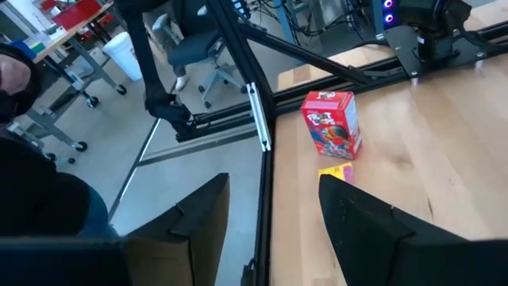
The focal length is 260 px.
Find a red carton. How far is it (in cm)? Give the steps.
Position in the image: (329, 107)
Edges: (309, 129), (357, 121)
Size in pixels = √((357 − 309)² + (129 − 121)²) = 49 px
True size ≈ 7.9 cm
Depth = focal length × true size ÷ size in pixels = 260 × 7.9 ÷ 49 = 41.9 cm
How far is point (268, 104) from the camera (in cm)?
60.7
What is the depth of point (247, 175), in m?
1.730
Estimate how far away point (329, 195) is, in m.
0.095
